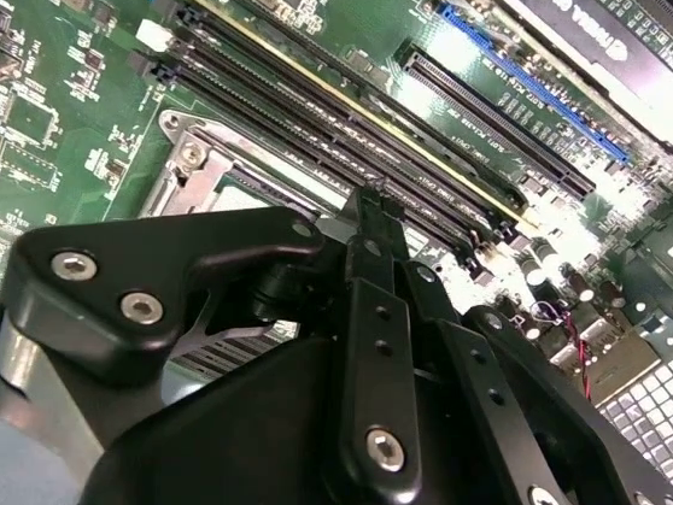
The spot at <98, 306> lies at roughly 0.069 metres from the camera.
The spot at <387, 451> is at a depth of 0.066 metres.
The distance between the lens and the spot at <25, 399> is 0.076 metres.
